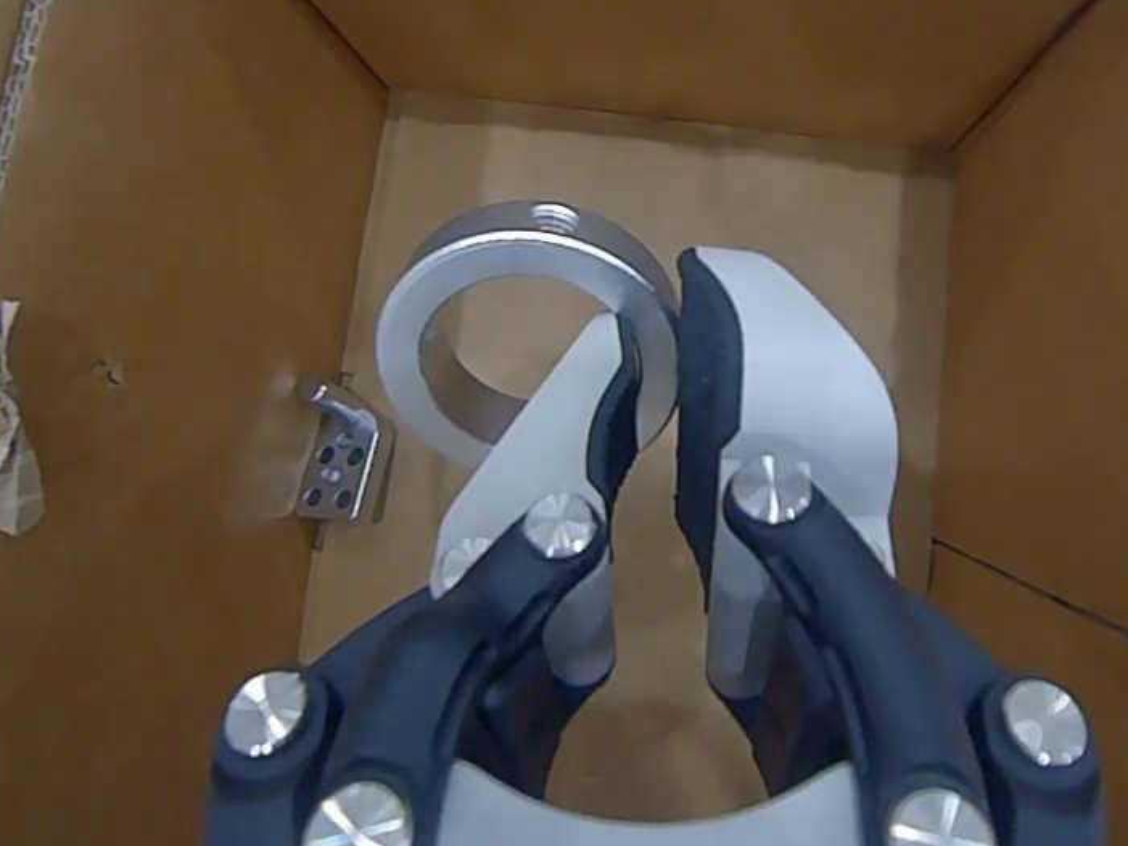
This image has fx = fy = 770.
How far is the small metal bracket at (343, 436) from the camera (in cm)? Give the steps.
Actual size: about 4.3 cm
Endpoints: (338, 521), (347, 391)
Size in the image = sqrt((347 - 338)^2 + (521 - 391)^2) = 130 px
Distance = focal length * actual size / size in the image = 770 * 4.3 / 130 = 25.5 cm
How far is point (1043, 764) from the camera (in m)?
0.07
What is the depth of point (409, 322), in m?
0.13
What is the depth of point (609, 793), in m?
0.26
